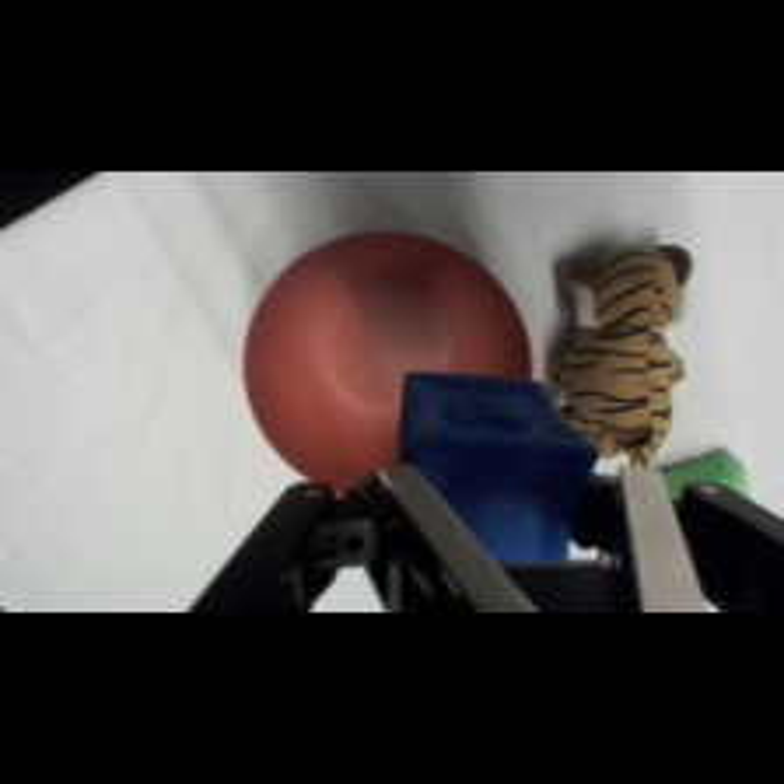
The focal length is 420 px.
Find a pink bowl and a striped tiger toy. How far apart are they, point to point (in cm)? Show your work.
Pink bowl: pixel (358, 358), depth ≈ 30.9 cm
Striped tiger toy: pixel (624, 351), depth ≈ 24.1 cm
Gap across the image ≈ 15.7 cm
Depth gap = 30.9 − 24.1 = 6.8 cm
Total distance = √(gap across the image² + depth gap²) = √(15.7² + 6.8²) = 17.1 cm
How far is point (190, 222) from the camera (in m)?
0.28
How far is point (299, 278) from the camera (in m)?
0.26
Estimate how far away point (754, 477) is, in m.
0.34
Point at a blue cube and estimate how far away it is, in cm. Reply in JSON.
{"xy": [495, 460], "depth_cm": 12.2}
